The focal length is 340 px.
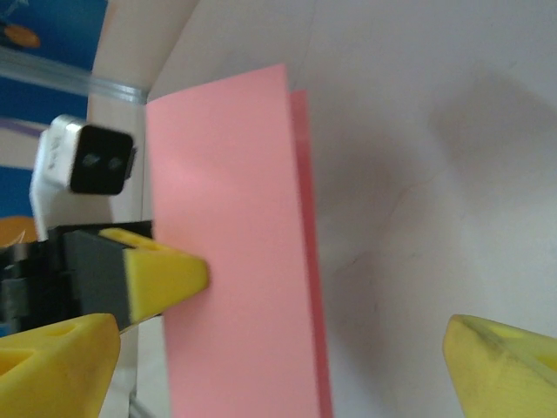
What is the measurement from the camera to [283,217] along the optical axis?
15.2 centimetres

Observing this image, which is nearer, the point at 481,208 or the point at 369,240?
the point at 481,208

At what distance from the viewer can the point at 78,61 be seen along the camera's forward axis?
774mm

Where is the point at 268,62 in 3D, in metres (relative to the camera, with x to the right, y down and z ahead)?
(-0.009, -0.161, 0.373)

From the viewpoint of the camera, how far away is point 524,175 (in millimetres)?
161

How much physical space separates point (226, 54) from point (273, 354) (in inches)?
16.83

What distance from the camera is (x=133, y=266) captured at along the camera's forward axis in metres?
0.156

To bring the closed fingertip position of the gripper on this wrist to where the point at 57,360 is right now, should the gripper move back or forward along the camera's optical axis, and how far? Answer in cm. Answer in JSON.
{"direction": "back", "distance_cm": 2.4}

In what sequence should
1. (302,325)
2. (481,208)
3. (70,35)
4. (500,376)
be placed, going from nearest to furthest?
(500,376) < (302,325) < (481,208) < (70,35)

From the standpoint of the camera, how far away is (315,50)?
304 millimetres

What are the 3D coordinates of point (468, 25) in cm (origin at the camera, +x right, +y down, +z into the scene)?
(10.7, -10.3, 18.9)

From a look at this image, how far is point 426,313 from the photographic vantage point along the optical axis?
0.643ft

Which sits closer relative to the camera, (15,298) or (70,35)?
(15,298)

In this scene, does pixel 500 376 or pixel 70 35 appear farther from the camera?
pixel 70 35

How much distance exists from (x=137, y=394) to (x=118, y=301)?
2.299ft

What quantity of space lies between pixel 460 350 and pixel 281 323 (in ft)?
0.267

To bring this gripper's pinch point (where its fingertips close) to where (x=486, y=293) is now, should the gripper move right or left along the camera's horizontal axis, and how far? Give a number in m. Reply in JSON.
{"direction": "right", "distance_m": 0.104}

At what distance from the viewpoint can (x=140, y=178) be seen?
853 mm

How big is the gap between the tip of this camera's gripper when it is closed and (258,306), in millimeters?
64

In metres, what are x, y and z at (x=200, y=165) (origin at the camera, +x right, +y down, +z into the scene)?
(-0.037, -0.022, 0.168)

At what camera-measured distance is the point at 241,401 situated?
0.163 meters

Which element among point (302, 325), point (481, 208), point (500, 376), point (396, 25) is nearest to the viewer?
point (500, 376)

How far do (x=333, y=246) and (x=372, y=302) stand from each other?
0.052 metres

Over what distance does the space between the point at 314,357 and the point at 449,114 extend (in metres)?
0.152

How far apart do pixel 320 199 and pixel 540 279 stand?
15.7cm

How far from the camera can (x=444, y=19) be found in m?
0.202

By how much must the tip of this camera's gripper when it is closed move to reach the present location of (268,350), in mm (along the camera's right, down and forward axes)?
(-5, 31, 61)
